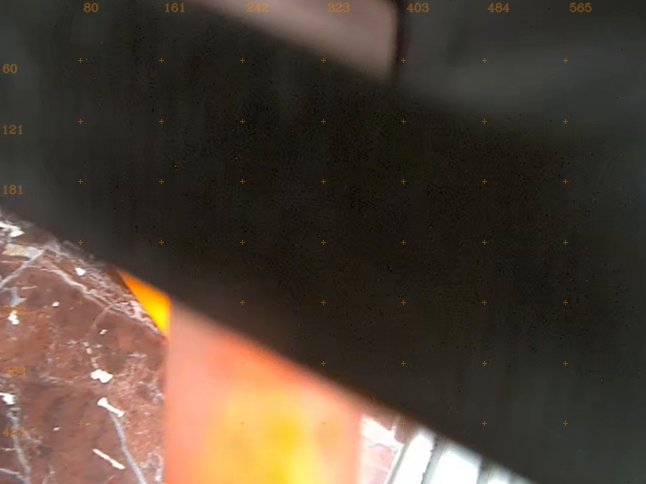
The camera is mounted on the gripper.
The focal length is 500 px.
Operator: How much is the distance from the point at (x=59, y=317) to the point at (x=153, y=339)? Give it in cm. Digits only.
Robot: 4.7
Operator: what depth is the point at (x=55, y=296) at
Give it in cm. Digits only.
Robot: 23.5
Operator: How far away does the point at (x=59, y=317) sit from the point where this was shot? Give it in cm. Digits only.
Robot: 23.2
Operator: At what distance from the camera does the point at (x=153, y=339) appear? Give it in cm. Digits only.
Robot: 24.8
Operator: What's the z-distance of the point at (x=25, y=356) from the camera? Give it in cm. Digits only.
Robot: 21.8
